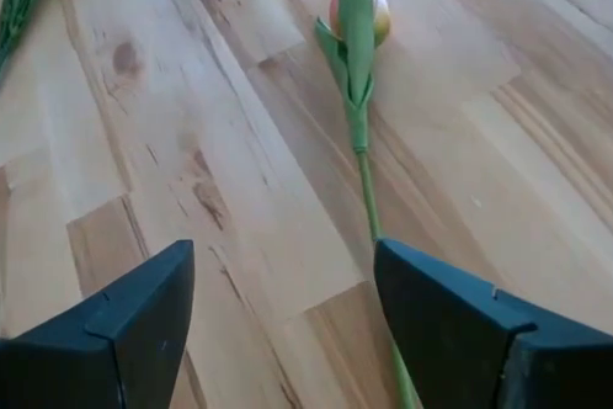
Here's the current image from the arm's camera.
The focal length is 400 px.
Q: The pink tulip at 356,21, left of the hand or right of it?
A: right
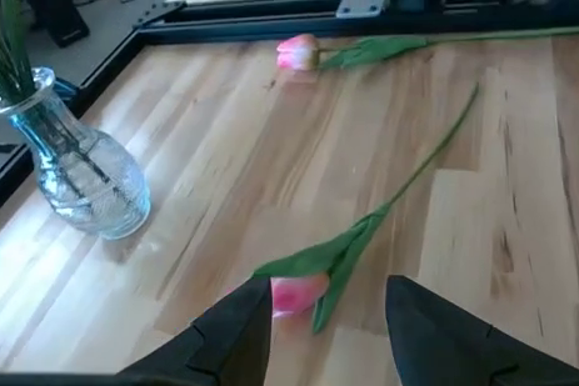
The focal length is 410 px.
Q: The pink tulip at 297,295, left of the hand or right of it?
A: left
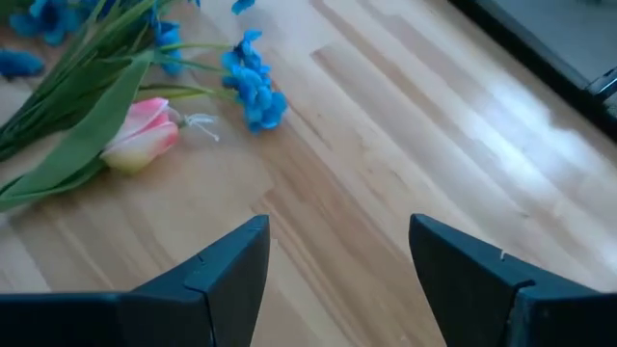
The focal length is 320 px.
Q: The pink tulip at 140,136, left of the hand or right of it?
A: left
